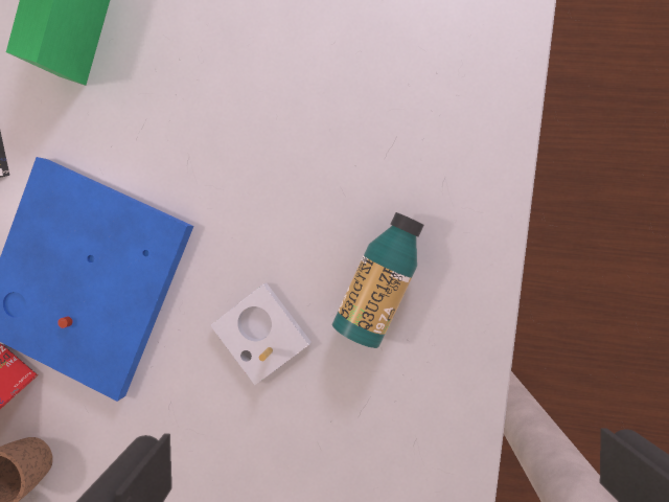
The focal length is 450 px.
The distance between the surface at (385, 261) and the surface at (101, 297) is 31.1 centimeters.
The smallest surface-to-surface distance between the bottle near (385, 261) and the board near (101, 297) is 18.1 centimeters.
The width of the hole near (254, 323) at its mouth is 3.7 centimeters.
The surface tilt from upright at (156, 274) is 90°.
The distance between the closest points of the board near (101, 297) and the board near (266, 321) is 6.3 centimeters.
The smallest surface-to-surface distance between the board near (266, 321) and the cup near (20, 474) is 24.7 centimeters.
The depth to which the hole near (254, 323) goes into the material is 1.0 centimeters.
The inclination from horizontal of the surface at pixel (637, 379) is 0°.
